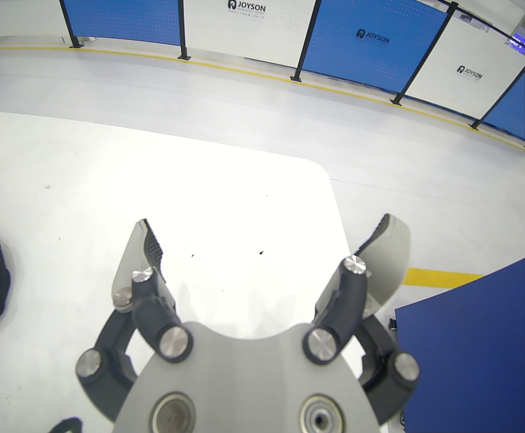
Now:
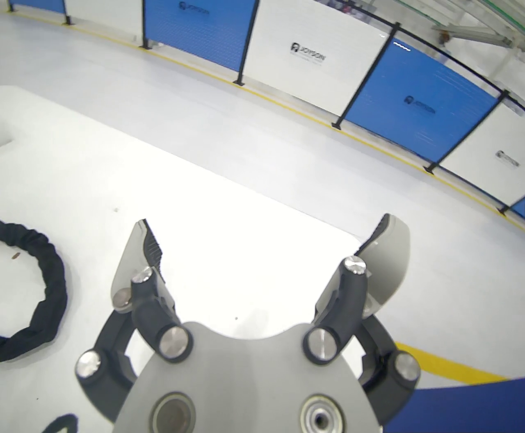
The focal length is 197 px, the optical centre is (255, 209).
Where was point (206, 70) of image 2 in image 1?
[146, 52]
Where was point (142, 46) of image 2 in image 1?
[73, 45]
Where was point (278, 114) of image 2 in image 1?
[233, 80]
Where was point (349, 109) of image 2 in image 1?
[304, 58]
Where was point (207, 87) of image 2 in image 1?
[151, 70]
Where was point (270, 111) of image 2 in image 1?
[223, 79]
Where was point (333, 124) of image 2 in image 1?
[292, 77]
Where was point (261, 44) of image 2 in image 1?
[195, 9]
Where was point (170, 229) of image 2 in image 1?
[108, 192]
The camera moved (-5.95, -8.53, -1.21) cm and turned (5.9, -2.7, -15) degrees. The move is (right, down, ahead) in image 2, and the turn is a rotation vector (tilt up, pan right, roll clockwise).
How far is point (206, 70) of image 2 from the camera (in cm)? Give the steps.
Same point in image 1: (146, 52)
Lens distortion: too large to triangulate
Depth by eye ≈ 254.9 cm
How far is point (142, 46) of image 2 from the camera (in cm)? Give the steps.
Same point in image 1: (73, 45)
Lens distortion: too large to triangulate
Depth by eye ≈ 251.8 cm
